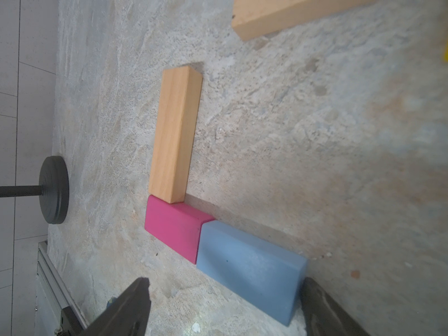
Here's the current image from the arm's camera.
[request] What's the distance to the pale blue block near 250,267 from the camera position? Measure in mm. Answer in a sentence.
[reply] It's roughly 99 millimetres from the lens.
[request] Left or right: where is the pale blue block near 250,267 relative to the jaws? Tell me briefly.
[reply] Going by the photo, right.
